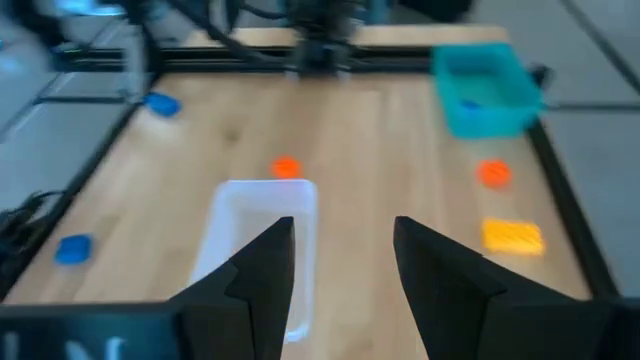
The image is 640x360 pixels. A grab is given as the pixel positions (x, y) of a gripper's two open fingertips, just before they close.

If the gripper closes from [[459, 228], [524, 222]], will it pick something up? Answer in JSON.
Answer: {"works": false, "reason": "slips"}

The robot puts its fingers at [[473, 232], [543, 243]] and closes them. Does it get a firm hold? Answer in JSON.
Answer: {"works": true}

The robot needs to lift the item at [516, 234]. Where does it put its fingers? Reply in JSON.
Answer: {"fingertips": [[501, 261], [505, 218]]}

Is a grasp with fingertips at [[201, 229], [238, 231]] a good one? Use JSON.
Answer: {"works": true}

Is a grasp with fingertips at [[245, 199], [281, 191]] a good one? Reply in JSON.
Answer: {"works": false, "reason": "too_narrow"}

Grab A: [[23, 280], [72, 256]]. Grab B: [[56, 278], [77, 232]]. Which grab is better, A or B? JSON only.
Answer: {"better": "B", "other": "finger_hits_object"}

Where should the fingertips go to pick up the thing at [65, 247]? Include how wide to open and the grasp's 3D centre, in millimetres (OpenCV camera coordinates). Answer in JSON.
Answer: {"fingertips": [[54, 263], [99, 240]], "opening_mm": 60, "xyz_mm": [-338, 100, 449]}

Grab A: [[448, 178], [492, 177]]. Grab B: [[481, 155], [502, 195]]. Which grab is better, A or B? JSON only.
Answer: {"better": "B", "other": "finger_hits_object"}

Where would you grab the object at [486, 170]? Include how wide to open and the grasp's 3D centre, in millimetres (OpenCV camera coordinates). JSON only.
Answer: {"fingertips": [[474, 176], [511, 172]], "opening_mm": 56, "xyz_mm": [253, -8, 478]}

